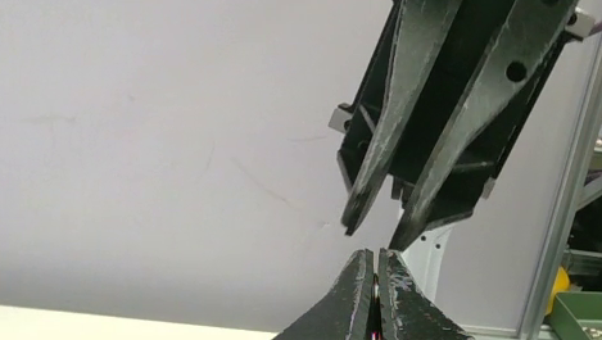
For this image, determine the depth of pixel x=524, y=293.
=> Roughly 856 mm from the viewpoint.
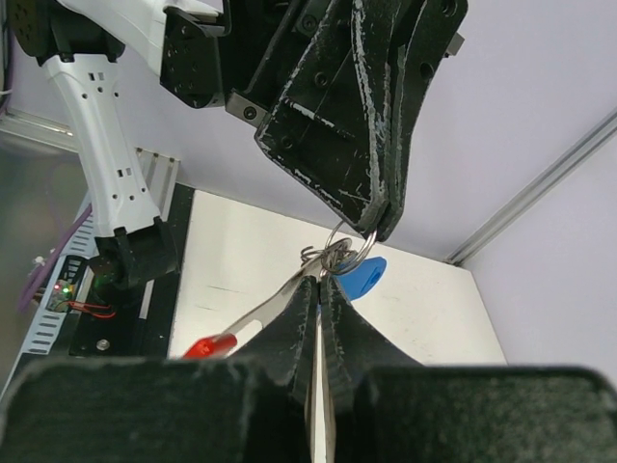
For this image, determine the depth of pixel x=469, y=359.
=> Roughly 826 mm from the viewpoint.
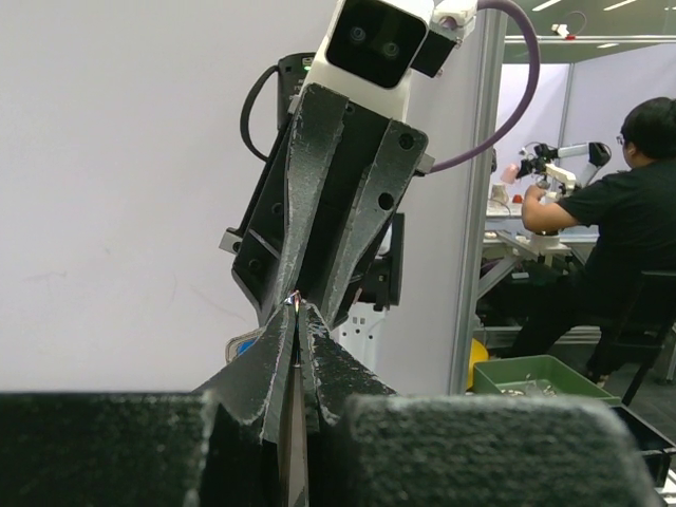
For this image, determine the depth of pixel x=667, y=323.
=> Roughly 1764 mm from the viewpoint.
